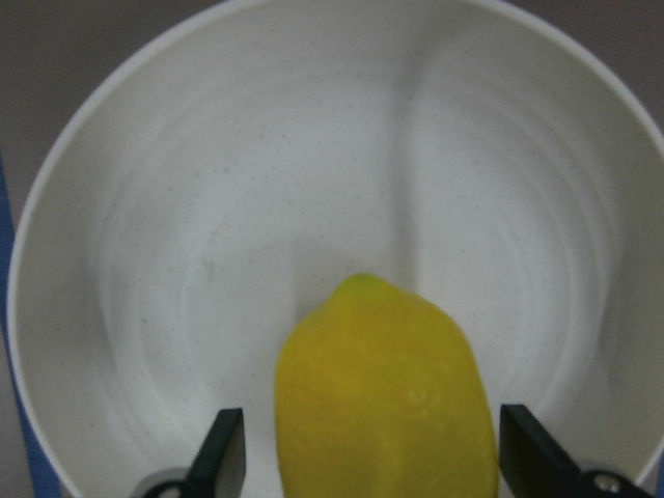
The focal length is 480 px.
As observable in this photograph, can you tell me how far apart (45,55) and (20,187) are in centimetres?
4.1

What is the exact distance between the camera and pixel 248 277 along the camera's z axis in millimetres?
154

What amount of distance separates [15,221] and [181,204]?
0.182ft

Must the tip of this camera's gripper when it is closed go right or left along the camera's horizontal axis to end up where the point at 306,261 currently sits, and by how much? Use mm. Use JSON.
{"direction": "left", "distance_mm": 21}

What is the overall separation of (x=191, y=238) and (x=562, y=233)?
116 millimetres

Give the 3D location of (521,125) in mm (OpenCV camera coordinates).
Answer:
(54, -36, 140)

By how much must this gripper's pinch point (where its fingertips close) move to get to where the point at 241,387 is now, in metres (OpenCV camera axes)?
(-0.043, -0.011, 0.003)

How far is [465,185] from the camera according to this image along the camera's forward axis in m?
0.148

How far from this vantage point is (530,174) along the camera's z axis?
14.6 centimetres

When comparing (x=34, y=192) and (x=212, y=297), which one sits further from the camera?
(x=212, y=297)

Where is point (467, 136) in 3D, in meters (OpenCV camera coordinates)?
(0.040, -0.033, 0.143)

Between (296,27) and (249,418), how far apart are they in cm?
12.4

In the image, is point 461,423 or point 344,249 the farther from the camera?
point 344,249

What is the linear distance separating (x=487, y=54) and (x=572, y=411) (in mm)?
120

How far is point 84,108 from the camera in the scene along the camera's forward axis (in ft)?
0.387

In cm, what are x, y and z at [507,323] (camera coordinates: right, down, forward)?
(5.8, 2.5, 16.1)

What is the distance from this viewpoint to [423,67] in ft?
0.444

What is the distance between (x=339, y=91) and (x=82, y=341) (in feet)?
0.356

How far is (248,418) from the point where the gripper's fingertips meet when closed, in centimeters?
4.2

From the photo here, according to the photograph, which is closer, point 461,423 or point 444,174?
point 461,423

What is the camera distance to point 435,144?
14.5 cm

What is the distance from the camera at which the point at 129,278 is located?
0.150m

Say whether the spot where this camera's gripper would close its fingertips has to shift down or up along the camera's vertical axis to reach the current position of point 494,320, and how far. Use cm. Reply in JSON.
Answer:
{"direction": "up", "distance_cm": 3.4}

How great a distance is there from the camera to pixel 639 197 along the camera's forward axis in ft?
0.454

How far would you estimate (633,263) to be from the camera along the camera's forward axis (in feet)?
0.484
